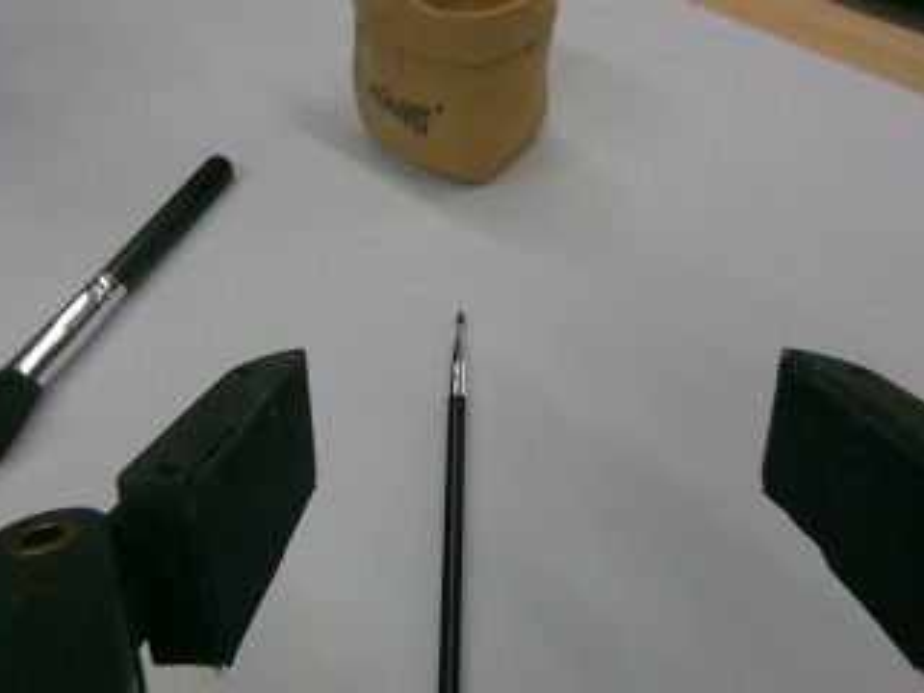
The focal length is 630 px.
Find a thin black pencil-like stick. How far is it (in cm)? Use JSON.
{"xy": [457, 402], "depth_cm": 21.3}
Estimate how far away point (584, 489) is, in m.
0.199
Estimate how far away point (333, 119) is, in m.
0.296
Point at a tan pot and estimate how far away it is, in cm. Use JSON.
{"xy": [449, 53], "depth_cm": 22.1}
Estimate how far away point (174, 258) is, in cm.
24.9
